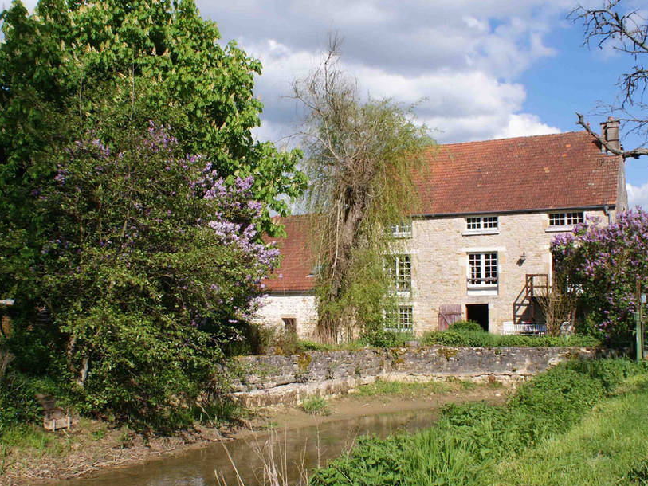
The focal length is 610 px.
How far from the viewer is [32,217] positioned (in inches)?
468

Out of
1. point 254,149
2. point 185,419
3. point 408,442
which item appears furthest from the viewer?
point 254,149

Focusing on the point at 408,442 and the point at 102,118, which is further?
the point at 102,118

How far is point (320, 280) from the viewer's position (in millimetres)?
21624

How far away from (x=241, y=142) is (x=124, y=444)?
26.4ft

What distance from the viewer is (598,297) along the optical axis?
2188 cm

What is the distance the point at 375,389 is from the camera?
19.8 m

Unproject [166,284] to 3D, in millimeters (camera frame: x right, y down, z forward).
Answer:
(-3208, 838, 12258)

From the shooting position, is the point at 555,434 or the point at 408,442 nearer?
the point at 408,442

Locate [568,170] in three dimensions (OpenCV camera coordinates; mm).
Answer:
(12084, -3588, 30088)

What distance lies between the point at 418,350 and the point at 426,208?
33.9 feet

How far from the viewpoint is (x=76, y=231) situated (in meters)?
11.9

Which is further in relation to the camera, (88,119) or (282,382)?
(282,382)

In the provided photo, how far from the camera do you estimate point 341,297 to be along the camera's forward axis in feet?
70.1

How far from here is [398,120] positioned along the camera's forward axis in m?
21.5

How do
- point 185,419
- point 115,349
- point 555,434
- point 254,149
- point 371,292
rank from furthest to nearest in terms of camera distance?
1. point 371,292
2. point 254,149
3. point 185,419
4. point 115,349
5. point 555,434

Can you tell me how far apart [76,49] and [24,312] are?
6.25 meters

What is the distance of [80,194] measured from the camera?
1169 cm

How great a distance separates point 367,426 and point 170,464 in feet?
18.4

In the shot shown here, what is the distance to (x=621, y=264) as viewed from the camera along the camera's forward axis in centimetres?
2130

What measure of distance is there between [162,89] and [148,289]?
4.55 m

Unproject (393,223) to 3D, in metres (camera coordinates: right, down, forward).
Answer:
(2.48, -0.69, 21.69)

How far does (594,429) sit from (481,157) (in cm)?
2496
